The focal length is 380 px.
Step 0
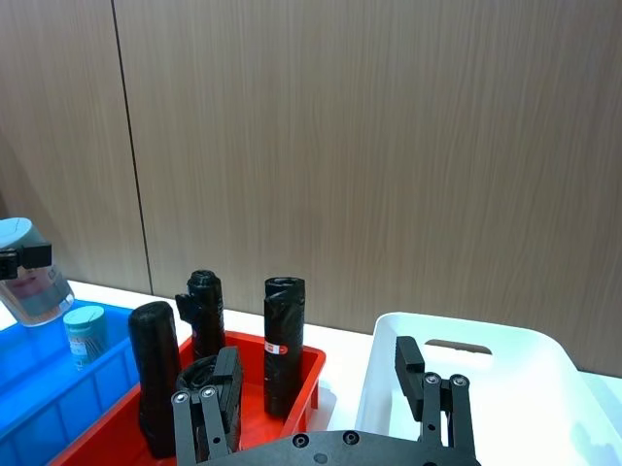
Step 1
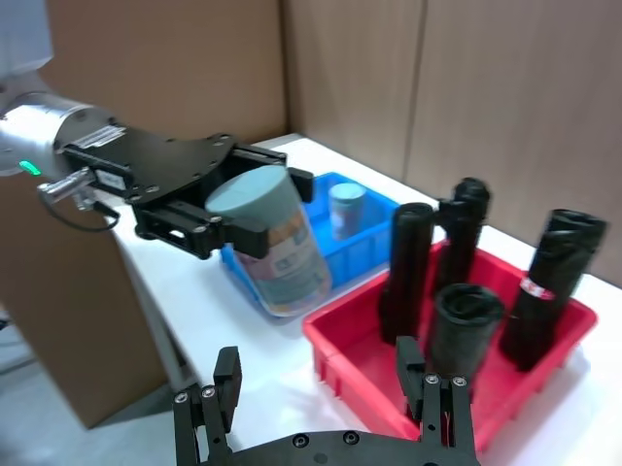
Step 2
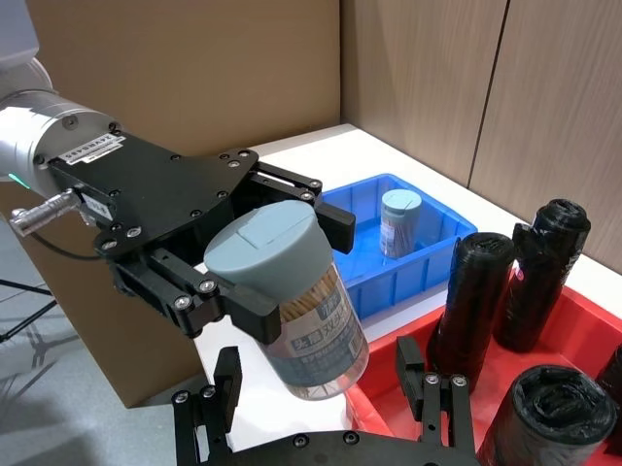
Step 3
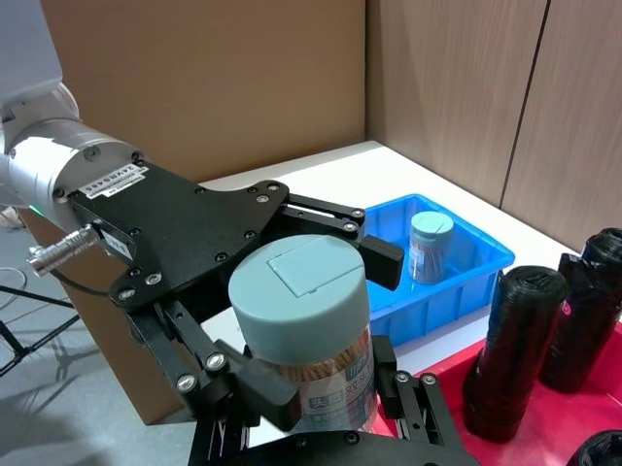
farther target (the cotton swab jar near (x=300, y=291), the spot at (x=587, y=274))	The spot at (x=587, y=274)
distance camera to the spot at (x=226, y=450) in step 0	12.0 cm
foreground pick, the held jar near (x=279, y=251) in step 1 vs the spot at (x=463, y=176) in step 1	The held jar near (x=279, y=251) in step 1
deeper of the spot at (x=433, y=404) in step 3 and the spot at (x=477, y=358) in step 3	The spot at (x=477, y=358) in step 3
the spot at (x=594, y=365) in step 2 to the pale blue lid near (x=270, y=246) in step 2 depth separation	21.1 cm
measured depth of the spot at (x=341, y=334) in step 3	12.4 cm
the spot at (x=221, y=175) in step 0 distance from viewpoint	62.1 cm
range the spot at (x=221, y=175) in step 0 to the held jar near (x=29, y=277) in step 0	35.7 cm
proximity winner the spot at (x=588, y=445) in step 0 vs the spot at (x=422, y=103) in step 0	The spot at (x=588, y=445) in step 0
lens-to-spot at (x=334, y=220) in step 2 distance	16.5 cm
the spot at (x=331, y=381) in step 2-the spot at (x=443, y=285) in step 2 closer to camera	The spot at (x=331, y=381) in step 2
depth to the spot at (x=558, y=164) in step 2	50.0 cm
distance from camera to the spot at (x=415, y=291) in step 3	47.8 cm
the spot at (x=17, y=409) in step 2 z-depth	107.3 cm
